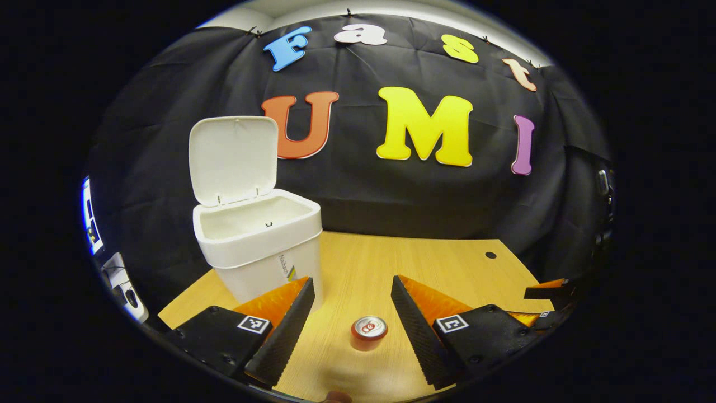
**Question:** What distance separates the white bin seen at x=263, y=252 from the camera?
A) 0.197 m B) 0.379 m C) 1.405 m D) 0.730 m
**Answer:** A)

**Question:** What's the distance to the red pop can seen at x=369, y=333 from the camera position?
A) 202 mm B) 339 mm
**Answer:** A)

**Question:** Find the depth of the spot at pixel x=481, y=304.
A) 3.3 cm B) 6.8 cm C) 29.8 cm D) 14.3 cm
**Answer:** C)

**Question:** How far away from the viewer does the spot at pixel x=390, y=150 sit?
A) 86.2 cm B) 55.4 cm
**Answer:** B)

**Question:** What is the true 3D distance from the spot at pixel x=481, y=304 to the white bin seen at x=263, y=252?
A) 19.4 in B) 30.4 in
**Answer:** A)

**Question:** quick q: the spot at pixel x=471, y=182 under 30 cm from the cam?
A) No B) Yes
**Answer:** A)

